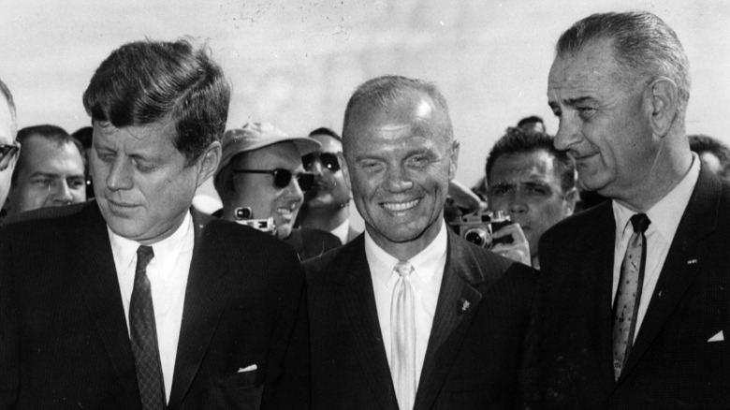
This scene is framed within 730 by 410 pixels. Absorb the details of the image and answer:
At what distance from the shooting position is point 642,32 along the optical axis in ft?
11.5

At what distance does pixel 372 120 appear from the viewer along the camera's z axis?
144 inches

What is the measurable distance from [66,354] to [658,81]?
245cm

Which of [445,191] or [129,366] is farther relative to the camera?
[445,191]

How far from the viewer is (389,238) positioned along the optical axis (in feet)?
12.0

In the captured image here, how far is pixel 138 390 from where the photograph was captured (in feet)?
9.75

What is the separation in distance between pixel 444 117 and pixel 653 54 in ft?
2.92

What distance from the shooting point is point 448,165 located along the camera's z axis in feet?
12.3

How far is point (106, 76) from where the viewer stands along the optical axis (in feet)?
10.4

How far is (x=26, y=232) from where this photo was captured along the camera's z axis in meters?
3.12

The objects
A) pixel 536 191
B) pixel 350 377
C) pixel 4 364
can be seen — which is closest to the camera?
pixel 4 364

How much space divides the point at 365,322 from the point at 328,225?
11.2ft

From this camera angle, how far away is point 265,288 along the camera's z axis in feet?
11.1

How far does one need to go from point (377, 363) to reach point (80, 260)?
3.94 feet

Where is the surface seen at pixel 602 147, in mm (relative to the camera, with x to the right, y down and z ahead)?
(948, -230, 3463)

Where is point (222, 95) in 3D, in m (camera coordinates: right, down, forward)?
(-0.57, -0.43, 3.44)

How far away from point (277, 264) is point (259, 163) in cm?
249

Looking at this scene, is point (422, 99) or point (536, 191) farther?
point (536, 191)

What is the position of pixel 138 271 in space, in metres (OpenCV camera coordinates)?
(-0.82, 0.24, 3.12)

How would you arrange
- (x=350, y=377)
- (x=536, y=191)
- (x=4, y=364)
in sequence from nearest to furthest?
(x=4, y=364), (x=350, y=377), (x=536, y=191)

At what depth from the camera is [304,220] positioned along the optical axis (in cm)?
695

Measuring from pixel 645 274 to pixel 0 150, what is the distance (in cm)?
272

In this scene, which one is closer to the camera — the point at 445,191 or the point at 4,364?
the point at 4,364
